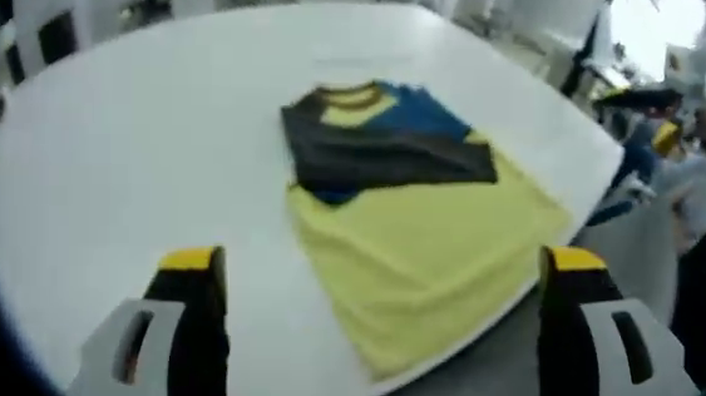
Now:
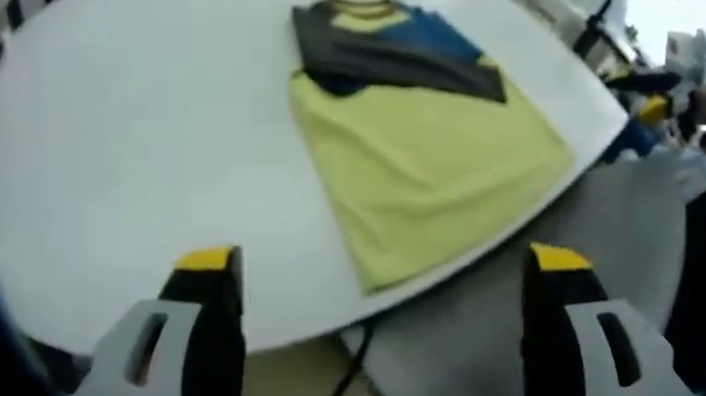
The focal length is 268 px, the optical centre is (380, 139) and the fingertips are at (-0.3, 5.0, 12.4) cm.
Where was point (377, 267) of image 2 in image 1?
[380, 359]
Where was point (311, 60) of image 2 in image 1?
[305, 169]
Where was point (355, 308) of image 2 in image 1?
[360, 394]
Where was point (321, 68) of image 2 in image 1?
[315, 177]
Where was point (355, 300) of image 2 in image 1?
[363, 387]
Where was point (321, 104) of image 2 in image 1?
[317, 218]
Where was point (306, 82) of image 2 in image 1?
[302, 194]
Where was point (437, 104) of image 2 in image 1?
[428, 198]
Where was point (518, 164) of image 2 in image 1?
[512, 242]
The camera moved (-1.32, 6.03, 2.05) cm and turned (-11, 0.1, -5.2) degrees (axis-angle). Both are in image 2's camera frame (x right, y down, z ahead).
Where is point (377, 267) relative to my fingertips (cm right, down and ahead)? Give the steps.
In image 1: (380, 359)
Lens distortion: too large to triangulate
Estimated depth ≈ 19.5 cm
Right of the camera ≈ -0.2 cm
Down from the camera ≈ 10.2 cm
From the fingertips = (right, down, depth) - fingertips = (-0.2, 10.2, 19.5) - (-0.3, 5.0, 12.4) = (0.1, 5.2, 7.1) cm
Between the fingers? no
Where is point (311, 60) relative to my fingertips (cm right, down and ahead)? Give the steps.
In image 1: (305, 169)
Lens distortion: too large to triangulate
Estimated depth ≈ 30.1 cm
Right of the camera ≈ -8.2 cm
Down from the camera ≈ -9.3 cm
From the fingertips = (right, down, depth) - fingertips = (-8.2, -9.3, 30.1) - (-0.3, 5.0, 12.4) = (-7.9, -14.3, 17.7) cm
Between the fingers? no
